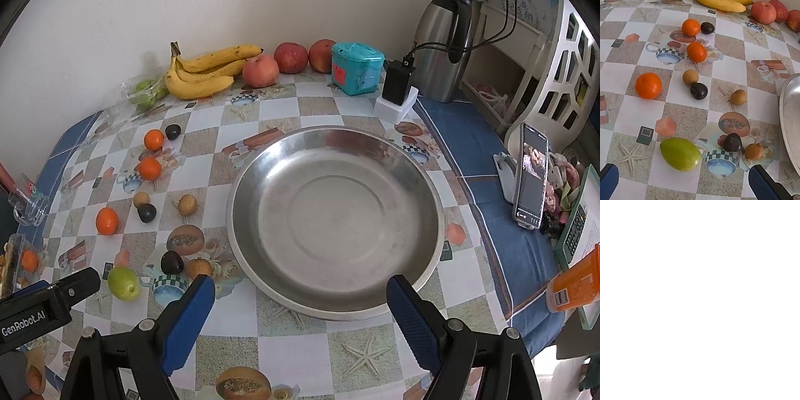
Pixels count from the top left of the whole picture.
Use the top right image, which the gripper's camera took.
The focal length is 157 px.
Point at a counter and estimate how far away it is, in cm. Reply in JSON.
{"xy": [639, 199], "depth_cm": 18.6}
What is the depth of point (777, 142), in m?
0.228
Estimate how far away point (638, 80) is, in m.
0.214
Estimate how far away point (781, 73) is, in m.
0.279
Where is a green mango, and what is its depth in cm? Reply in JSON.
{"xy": [680, 154], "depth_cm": 18.2}
